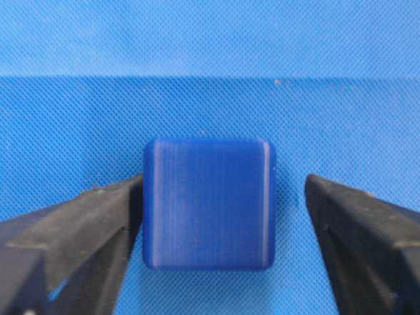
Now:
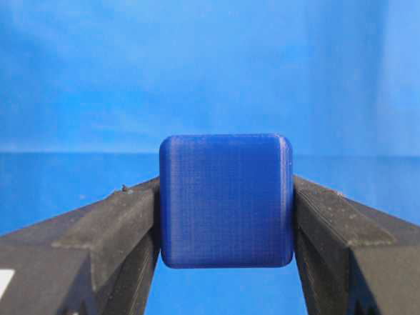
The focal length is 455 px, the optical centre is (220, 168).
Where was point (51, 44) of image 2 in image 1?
out of view
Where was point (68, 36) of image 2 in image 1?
out of view
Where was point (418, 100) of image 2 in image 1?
out of view
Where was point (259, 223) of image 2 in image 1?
moved
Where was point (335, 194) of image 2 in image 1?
on the gripper
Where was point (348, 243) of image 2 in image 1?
on the gripper
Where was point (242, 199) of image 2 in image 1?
moved
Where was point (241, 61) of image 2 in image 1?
out of view
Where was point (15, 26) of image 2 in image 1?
out of view
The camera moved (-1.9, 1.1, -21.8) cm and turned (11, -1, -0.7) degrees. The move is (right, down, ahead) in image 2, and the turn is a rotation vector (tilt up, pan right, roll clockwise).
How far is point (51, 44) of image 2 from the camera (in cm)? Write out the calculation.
Match in image 1: out of view, so can't triangulate
Depth by eye ≈ 41.5 cm
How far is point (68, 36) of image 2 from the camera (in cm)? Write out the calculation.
Match in image 1: out of view, so can't triangulate
Depth by eye ≈ 41.6 cm
